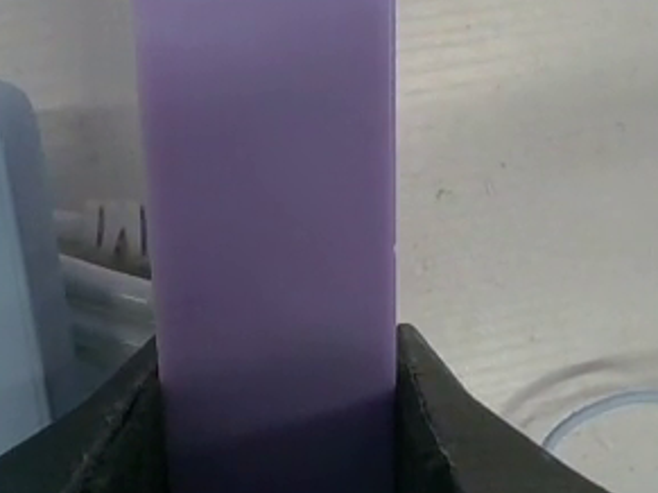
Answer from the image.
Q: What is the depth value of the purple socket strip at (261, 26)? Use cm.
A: The z-distance from the camera to the purple socket strip at (261, 26) is 10.0 centimetres.
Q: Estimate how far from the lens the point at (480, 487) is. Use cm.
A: From where the picture was taken, the point at (480, 487) is about 8.3 centimetres away.
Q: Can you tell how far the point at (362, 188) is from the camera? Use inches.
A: In camera coordinates, the point at (362, 188) has a depth of 4.2 inches.
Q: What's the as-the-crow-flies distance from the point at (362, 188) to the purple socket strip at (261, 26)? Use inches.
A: Going straight from the point at (362, 188) to the purple socket strip at (261, 26) covers 0.9 inches.
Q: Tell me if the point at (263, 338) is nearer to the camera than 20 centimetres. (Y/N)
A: Y
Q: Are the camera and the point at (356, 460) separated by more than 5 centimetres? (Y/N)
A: Y
